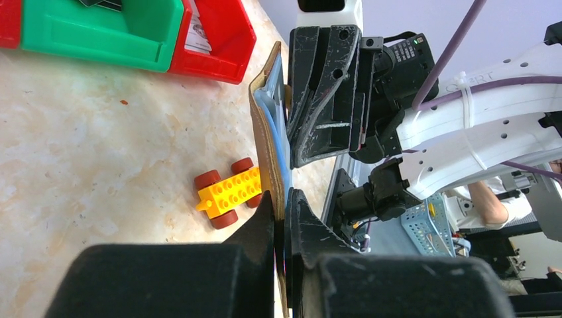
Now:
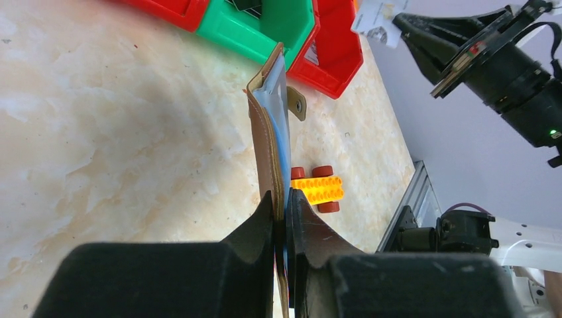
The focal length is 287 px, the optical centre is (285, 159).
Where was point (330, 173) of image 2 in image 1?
[250, 165]
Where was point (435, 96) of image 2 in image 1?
hidden
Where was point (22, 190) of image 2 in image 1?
out of view
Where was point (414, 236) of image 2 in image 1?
[352, 198]
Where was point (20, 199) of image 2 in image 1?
out of view
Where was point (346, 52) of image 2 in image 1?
[237, 29]
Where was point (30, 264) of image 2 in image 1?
out of view
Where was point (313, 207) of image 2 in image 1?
[241, 204]
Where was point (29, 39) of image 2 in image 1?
out of view
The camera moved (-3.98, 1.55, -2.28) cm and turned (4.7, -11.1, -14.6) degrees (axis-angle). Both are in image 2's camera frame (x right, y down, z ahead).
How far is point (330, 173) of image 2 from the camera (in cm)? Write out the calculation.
Match in image 1: (250, 165)
Lens distortion: small
Corrected for the turn = (250, 165) rotated by (-4.7, 11.1, 14.6) degrees = (302, 186)
Shift in x = 302 - 330 = -28 px
Pixels from centre = 302 - 285 = 17 px
Depth = (focal length * move right - pixels from centre * move ahead) / shift = (287 * (-3.98) - 17 * (-2.28)) / (-28) = (-1142.26 - (-38.76)) / (-28) = -1103.5 / (-28) = 39.4 cm
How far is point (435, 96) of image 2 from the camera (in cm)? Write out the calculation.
Match in image 1: hidden, so can't triangulate
Estimated depth: about 34.1 cm
